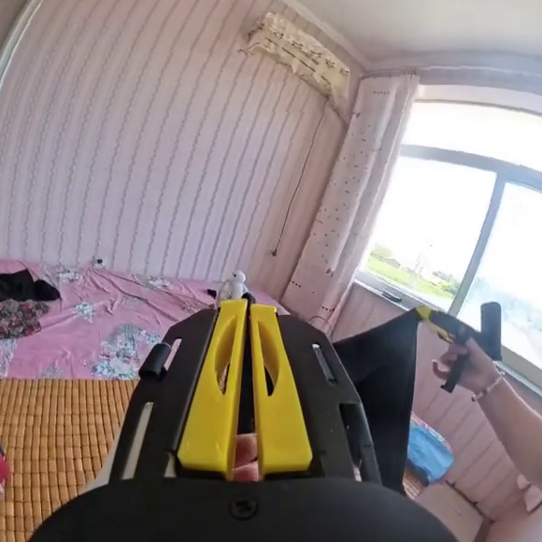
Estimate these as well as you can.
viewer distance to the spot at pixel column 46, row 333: 1.0m
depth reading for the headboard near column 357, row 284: not in frame
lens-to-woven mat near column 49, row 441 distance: 0.5m
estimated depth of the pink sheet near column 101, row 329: 1.2m
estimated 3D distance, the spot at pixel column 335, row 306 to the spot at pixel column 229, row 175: 1.7m
